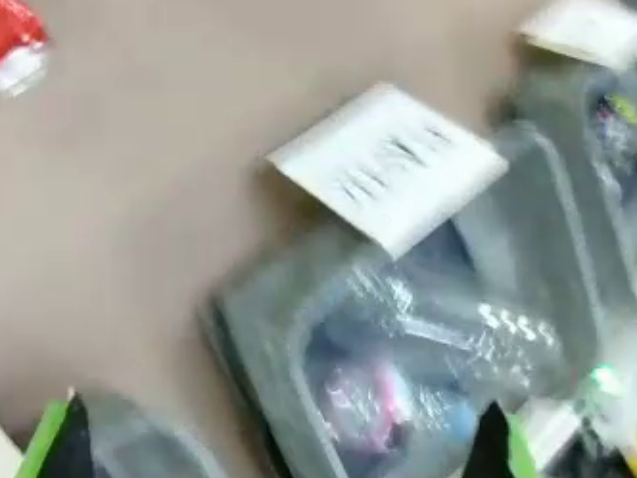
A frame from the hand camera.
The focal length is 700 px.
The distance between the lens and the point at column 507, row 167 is 538 mm.
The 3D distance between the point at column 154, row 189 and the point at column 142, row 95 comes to 61 mm.
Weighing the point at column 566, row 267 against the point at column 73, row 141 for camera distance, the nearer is the point at column 73, row 141.
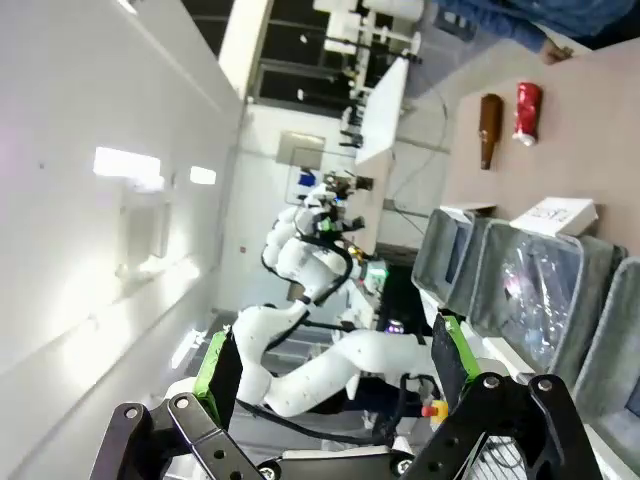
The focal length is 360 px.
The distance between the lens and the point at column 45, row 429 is 1517 mm.
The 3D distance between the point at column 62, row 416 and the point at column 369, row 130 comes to 2849 mm.
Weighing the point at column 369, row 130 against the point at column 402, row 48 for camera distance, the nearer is the point at column 369, row 130.
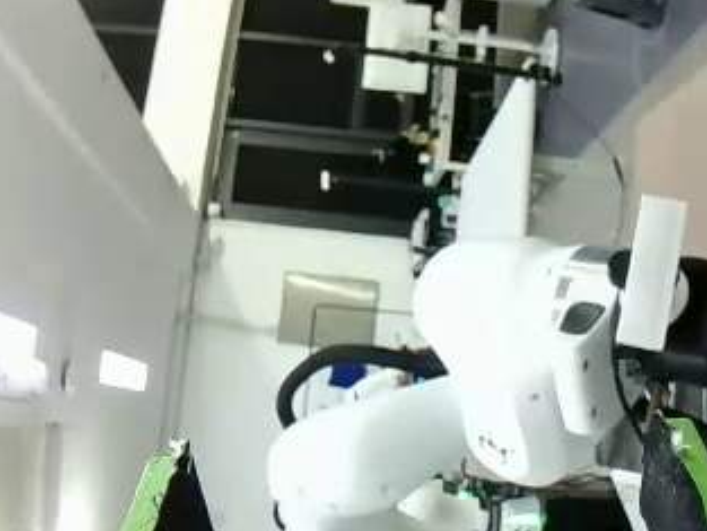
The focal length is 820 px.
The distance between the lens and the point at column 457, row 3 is 5316 mm.
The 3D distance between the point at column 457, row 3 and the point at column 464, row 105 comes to 774 mm.
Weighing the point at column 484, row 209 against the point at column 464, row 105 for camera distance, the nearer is the point at column 484, row 209.
